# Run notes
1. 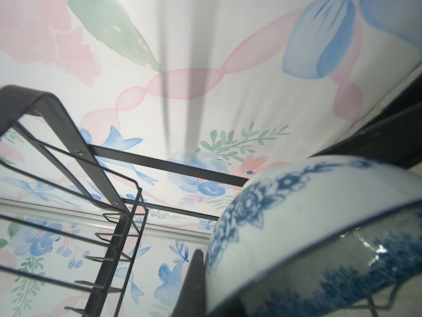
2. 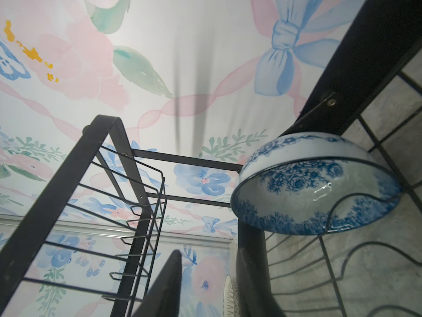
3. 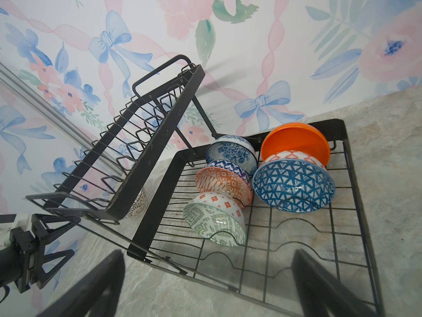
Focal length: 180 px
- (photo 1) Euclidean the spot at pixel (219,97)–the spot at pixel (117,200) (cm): 16
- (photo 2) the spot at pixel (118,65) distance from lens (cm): 24
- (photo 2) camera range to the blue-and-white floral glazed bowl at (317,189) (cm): 18
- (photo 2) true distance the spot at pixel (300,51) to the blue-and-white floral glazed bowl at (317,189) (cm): 15
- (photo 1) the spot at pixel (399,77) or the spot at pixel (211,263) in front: spot at pixel (211,263)
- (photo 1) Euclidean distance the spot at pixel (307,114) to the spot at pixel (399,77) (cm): 8
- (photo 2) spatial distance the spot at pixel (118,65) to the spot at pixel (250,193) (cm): 24
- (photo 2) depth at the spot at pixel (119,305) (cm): 23
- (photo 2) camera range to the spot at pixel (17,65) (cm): 25
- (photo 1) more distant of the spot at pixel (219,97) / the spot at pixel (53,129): spot at pixel (219,97)
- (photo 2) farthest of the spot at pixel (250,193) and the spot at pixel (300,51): spot at pixel (300,51)
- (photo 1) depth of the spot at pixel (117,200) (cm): 21
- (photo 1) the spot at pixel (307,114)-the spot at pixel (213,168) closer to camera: spot at pixel (307,114)
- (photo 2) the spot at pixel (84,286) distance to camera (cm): 60
